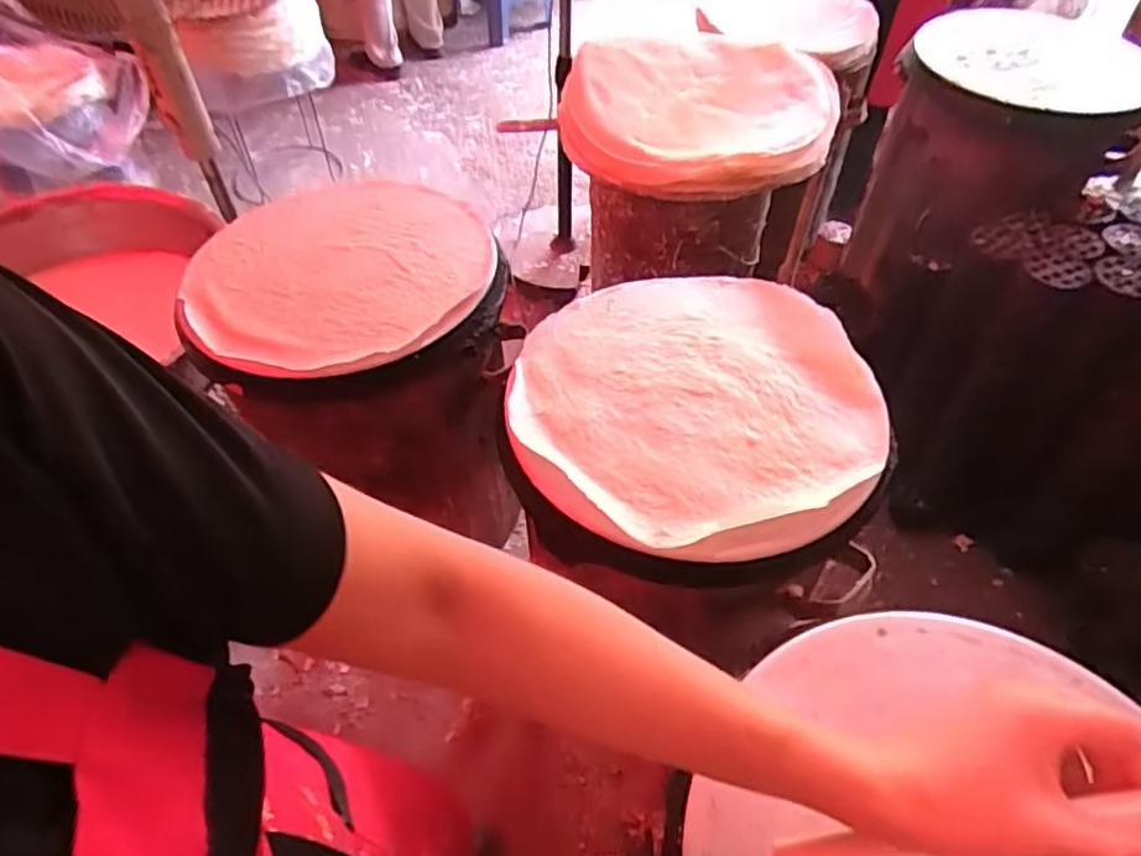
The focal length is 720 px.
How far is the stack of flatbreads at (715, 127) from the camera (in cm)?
105.7
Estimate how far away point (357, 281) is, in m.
0.890
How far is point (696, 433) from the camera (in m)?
0.721
